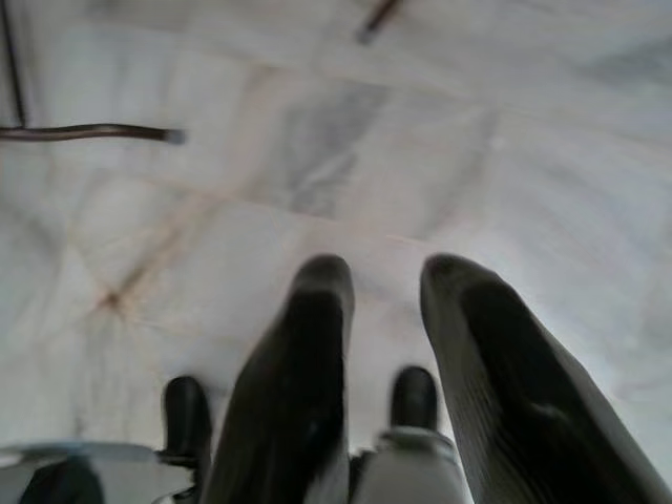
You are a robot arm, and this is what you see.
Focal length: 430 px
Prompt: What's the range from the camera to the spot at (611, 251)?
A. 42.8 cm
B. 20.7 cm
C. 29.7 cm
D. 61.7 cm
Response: D

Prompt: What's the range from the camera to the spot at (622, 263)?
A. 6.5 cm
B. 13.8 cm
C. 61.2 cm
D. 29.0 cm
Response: C

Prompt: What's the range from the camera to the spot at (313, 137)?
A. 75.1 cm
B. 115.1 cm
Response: A

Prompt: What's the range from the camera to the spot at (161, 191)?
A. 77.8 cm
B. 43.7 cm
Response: A

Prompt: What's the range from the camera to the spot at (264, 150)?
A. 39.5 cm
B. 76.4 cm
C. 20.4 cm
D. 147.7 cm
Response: B

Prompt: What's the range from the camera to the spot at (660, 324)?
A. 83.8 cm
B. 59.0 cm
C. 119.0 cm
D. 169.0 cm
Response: B

